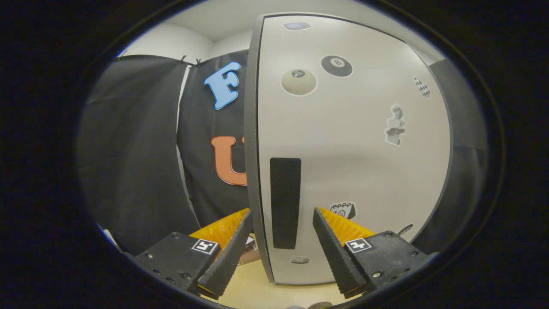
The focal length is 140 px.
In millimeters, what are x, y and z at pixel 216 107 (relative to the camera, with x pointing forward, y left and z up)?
(785, 397, 392)

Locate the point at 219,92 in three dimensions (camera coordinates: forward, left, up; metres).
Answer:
(0.770, 0.388, 0.516)

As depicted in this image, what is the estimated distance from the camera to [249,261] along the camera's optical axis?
418mm

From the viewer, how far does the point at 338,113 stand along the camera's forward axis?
0.491 feet

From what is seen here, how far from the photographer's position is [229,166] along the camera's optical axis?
77.8cm

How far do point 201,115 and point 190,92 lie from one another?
1.010 feet

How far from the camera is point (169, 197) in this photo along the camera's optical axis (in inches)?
26.69

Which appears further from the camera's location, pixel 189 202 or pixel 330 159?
pixel 189 202

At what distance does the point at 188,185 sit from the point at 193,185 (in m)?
0.049

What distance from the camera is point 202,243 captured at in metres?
0.068

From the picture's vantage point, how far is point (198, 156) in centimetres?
82.6

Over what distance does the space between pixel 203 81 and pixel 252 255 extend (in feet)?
4.164

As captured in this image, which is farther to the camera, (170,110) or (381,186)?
(170,110)

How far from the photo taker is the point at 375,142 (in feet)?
0.483

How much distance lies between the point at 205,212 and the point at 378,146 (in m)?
1.080

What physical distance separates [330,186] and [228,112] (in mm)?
805

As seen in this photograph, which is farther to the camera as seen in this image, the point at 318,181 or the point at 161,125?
the point at 161,125

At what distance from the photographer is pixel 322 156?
0.162 m

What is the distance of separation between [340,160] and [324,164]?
0.021 meters

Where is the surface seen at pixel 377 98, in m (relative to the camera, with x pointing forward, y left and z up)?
(0.135, -0.131, 0.094)

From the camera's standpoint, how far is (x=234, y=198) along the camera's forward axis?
79.4 cm
